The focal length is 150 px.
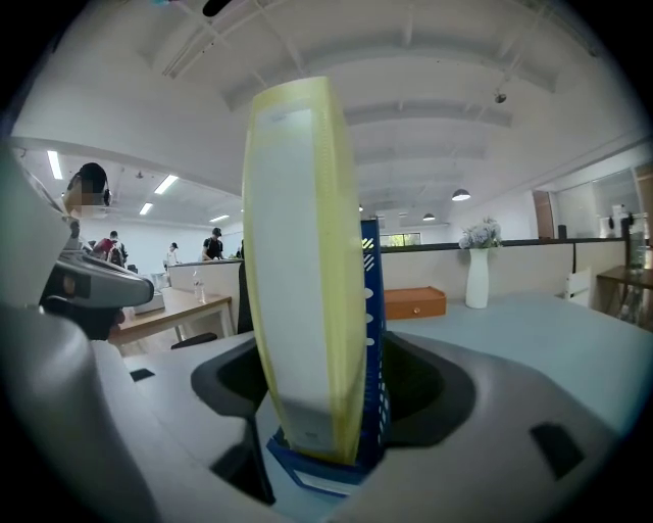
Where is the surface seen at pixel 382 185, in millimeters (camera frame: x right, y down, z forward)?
(1821, -2404, 4692)

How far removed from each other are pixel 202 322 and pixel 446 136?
5.107 meters

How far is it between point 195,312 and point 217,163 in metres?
2.275

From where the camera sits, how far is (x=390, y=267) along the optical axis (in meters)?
0.665

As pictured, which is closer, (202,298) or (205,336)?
(205,336)

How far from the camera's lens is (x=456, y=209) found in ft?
14.635

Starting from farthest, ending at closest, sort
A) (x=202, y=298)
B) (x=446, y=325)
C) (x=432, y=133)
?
(x=432, y=133) > (x=202, y=298) > (x=446, y=325)

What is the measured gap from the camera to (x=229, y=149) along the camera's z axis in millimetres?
1959

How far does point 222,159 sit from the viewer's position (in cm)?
191.2

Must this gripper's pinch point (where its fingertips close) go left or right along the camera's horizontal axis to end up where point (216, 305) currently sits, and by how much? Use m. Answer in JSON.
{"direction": "left", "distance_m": 0.715}

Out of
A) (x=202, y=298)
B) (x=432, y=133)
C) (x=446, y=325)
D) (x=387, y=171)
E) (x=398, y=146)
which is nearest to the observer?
(x=446, y=325)

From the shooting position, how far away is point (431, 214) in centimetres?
491.1

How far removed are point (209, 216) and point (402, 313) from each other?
6.387 metres

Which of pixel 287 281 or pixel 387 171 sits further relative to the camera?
pixel 387 171

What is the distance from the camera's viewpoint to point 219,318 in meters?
0.918

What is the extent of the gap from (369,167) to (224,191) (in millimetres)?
3668

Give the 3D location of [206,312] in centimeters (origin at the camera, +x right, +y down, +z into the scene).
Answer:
(-74.5, 33.6, 78.1)

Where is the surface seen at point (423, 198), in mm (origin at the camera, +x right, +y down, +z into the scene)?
(3490, -2134, 4840)

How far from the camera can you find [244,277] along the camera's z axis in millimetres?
807

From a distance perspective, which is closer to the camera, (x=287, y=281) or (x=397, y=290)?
(x=287, y=281)

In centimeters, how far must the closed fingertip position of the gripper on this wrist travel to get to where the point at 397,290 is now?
62.5

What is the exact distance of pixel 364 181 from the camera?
4.586 metres

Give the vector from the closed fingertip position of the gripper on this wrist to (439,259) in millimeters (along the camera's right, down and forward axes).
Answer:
(504, -43, 490)

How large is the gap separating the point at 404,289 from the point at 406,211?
5596 mm

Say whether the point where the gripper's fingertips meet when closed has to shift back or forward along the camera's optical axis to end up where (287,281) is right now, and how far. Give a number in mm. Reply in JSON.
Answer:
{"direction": "back", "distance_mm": 60}

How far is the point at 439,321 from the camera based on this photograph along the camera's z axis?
0.437 metres

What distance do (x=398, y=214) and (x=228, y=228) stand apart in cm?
640.1
